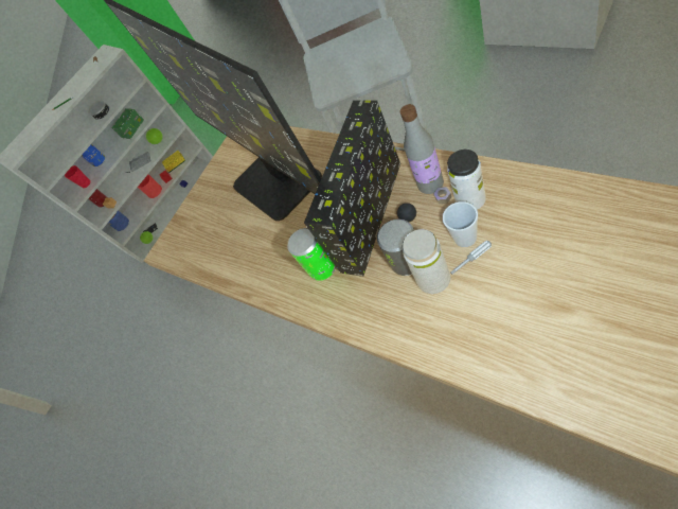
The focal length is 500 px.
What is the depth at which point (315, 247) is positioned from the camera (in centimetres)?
100.6

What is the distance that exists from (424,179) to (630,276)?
1.420ft

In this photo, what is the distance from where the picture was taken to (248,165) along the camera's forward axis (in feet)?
4.485

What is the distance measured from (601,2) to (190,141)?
6.927ft

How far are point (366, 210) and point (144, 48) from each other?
25.73 inches

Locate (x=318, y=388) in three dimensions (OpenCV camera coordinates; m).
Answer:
(-0.082, 0.534, 1.984)

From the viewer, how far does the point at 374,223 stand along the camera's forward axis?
1085 mm

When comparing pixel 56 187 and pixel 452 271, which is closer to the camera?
pixel 452 271

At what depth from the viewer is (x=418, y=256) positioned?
878mm

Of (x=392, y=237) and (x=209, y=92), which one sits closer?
(x=392, y=237)

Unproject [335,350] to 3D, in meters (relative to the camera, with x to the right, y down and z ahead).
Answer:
(-0.015, 0.393, 2.040)

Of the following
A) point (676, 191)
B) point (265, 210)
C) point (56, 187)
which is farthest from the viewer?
point (56, 187)

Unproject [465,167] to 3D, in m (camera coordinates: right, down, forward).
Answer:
(0.242, -0.167, 0.951)

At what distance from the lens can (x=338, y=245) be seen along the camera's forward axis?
96.6 centimetres

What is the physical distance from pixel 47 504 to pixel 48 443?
0.269 meters

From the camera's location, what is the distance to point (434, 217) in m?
1.080

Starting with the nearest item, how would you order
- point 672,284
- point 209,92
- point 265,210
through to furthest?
1. point 672,284
2. point 209,92
3. point 265,210

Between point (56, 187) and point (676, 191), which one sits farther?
point (56, 187)

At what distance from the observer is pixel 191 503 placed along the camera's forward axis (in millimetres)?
1931

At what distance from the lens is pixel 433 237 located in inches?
34.91

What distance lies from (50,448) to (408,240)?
86.78 inches

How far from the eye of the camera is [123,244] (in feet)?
8.354

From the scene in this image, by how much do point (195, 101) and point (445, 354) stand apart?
0.836m
